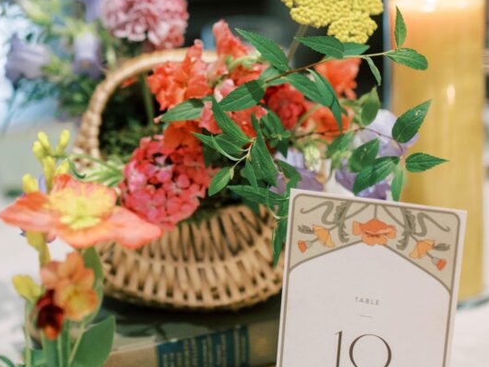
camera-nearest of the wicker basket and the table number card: table number card
